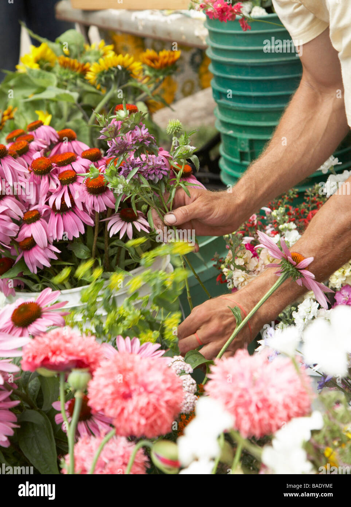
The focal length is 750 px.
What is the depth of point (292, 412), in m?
0.586
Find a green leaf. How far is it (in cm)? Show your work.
Position in the image: (38, 441)
Opposite edges: (27, 409), (49, 474)
Size in pixels = √((49 - 27)² + (474 - 409)²) = 69 px
True size ≈ 7.2 cm
Depth = focal length · true size / size in pixels = 750 · 7.2 / 69 = 78.3 cm
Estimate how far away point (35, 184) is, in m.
1.113
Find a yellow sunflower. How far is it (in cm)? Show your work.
Position in the image: (113, 69)
Opposite edges: (85, 75), (140, 63)
Size in pixels = √((140 - 85)² + (75 - 63)²) = 56 px
True size ≈ 12.2 cm
Depth = focal length · true size / size in pixels = 750 · 12.2 / 56 = 163.4 cm
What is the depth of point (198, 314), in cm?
112.4
